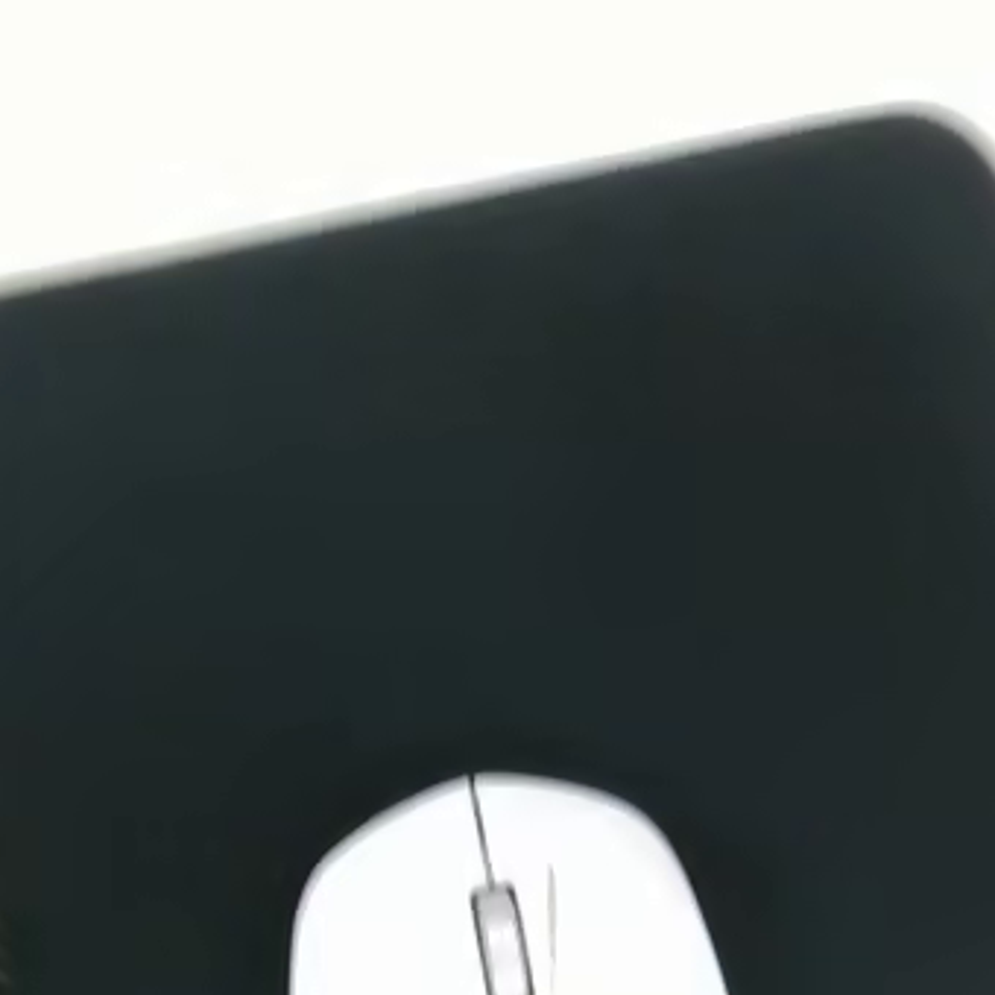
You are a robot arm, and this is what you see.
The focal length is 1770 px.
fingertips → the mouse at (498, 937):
11.3 cm.
